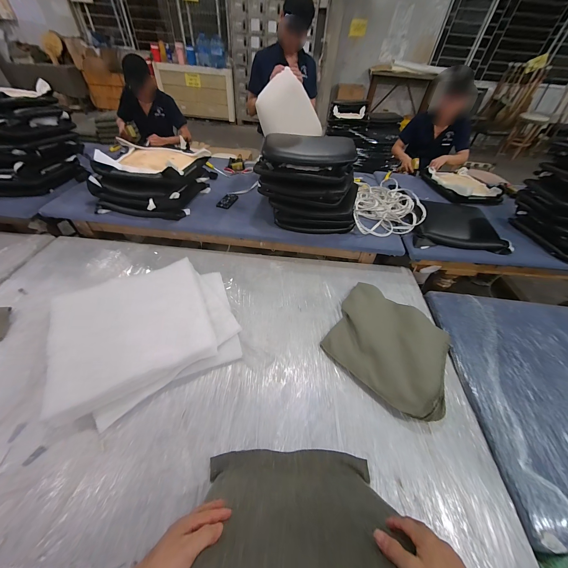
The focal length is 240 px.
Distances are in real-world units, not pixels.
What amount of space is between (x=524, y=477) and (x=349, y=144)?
1.444 m

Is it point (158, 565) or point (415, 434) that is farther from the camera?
point (415, 434)

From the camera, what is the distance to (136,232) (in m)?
1.405

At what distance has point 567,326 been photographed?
43.88 inches

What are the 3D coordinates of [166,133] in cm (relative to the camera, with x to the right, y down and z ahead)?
(-103.7, -133.0, 212.3)

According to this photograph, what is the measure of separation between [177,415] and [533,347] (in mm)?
1470

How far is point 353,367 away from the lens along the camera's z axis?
924 mm

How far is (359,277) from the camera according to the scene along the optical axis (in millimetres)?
1299

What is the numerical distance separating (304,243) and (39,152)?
4.983 ft

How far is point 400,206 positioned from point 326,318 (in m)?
0.883

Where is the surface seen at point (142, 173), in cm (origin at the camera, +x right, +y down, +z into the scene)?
(-73.5, -57.4, 125.7)

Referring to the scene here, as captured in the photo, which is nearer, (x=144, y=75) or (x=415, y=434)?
(x=415, y=434)

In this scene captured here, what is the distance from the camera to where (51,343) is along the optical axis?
813 mm

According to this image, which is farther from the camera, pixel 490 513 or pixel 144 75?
pixel 144 75

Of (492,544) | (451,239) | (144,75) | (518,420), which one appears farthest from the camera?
(144,75)

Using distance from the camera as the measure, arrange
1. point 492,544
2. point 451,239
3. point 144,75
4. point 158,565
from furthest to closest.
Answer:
1. point 144,75
2. point 451,239
3. point 492,544
4. point 158,565

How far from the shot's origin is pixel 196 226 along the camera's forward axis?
4.503 feet

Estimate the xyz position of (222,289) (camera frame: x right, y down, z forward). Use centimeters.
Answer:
(-29.5, 2.7, 116.5)

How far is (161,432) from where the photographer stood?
756 mm

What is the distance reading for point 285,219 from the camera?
1.317 meters

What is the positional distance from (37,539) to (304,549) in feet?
2.296

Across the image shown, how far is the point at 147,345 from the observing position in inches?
33.14

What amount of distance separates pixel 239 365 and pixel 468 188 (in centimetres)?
168.0
